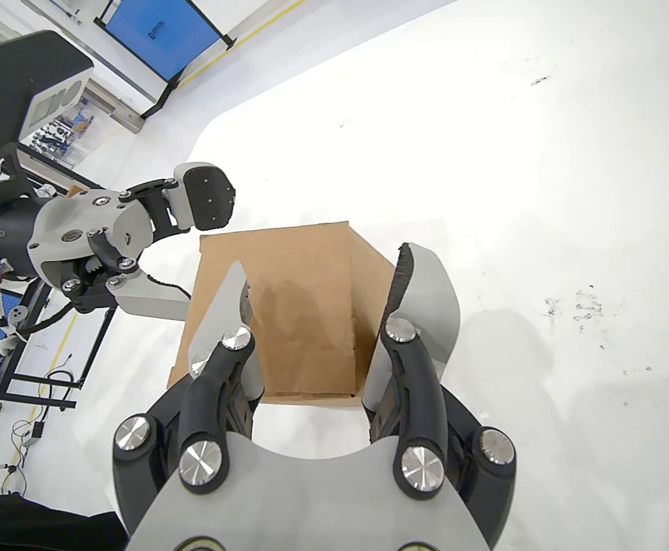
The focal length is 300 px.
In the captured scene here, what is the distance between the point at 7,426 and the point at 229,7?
417.4 centimetres

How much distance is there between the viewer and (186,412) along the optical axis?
0.067m

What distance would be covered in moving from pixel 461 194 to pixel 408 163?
59 millimetres

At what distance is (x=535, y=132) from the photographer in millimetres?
199

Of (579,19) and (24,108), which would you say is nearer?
(24,108)

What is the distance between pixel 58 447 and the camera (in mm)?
1722

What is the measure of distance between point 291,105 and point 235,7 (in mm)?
3141

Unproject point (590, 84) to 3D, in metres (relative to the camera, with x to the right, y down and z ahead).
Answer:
(0.166, -0.123, 0.188)

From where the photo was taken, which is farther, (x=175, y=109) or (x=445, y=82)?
(x=175, y=109)

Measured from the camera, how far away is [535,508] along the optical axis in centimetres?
13.5

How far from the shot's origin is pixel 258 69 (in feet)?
7.181

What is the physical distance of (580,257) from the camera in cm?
16.1

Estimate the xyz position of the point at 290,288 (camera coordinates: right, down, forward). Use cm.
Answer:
(-2.3, 0.7, 13.2)

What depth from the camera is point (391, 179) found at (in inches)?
10.07

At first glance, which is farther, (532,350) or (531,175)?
(531,175)

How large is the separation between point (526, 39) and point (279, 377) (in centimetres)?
30.7

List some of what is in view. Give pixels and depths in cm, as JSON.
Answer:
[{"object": "carton", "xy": [306, 313], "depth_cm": 12.6}]

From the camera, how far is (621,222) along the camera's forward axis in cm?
15.6
